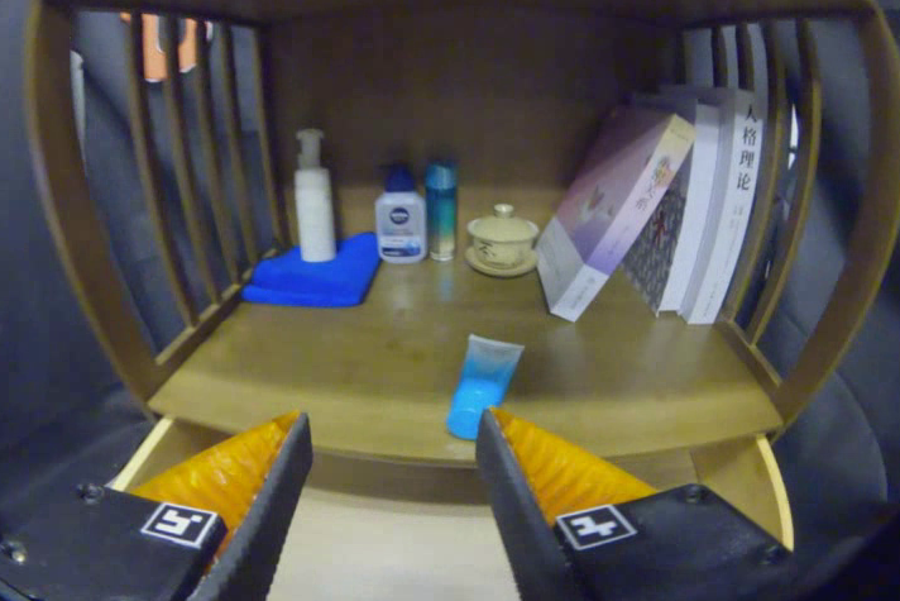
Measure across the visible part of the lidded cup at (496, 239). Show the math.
Real size ≈ 7.3 cm
Opposite edges: (469, 237), (533, 243)
Apparent size = sqrt((533 - 469)^2 + (243 - 237)^2) = 64 px
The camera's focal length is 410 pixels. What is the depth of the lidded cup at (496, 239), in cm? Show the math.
Depth = focal length * real size / apparent size = 410 * 7.3 / 64 = 46.8 cm
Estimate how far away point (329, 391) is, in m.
0.302
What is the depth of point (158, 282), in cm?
98.6
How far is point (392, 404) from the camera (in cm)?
28.7
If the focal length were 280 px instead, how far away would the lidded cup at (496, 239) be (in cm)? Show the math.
Depth = focal length * real size / apparent size = 280 * 7.3 / 64 = 31.9 cm
